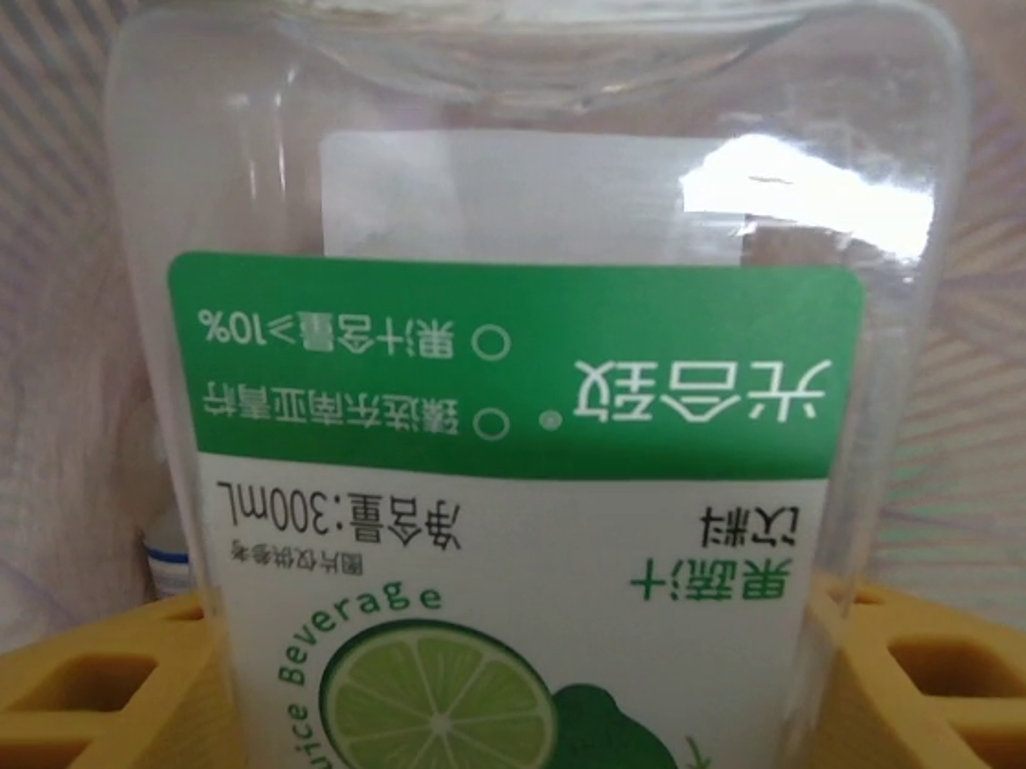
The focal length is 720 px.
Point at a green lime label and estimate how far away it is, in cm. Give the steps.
Location: (462, 370)
Edges: (184, 362), (848, 376)
Apparent span = sqrt((848 - 184)^2 + (376 - 362)^2) = 664 px
Real span ≈ 5.0 cm
Distance = focal length * real span / apparent span = 720 * 5.0 / 664 = 5.4 cm
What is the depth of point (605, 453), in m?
0.054
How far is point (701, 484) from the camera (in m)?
0.055
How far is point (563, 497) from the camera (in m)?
0.055
